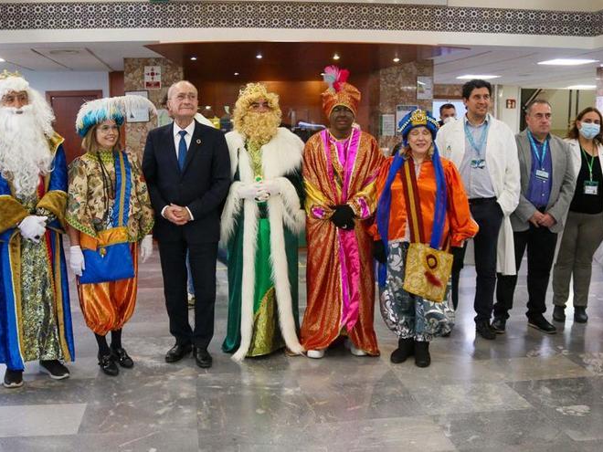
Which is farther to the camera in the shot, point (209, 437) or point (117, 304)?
point (117, 304)

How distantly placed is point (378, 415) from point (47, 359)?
1.89 m

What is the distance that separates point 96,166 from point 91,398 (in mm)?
1298

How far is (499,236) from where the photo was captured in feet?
15.1

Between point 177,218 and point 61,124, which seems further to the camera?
point 61,124

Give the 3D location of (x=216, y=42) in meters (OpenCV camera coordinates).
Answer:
(-0.91, -1.95, 6.77)

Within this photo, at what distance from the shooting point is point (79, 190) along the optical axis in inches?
141

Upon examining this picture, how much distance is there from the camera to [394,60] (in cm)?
795

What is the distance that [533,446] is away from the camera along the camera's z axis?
298 cm

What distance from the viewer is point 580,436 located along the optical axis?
10.1ft

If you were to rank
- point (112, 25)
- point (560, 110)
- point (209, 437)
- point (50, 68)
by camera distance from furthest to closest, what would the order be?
point (560, 110) > point (50, 68) > point (112, 25) > point (209, 437)

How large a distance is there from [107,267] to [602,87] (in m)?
9.80

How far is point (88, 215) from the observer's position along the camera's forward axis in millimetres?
3592

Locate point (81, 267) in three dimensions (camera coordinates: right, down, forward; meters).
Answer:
(-1.25, 0.23, 3.60)

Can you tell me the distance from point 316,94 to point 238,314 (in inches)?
224

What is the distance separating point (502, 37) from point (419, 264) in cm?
521

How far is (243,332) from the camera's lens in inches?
160

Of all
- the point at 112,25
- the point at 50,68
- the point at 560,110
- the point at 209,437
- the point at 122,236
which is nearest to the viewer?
the point at 209,437

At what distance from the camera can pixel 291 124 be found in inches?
362

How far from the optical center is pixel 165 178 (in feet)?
12.7

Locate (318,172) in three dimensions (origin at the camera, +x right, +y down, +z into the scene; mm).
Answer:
(105, -338, 4026)

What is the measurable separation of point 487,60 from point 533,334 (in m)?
6.22

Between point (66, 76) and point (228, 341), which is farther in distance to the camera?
point (66, 76)
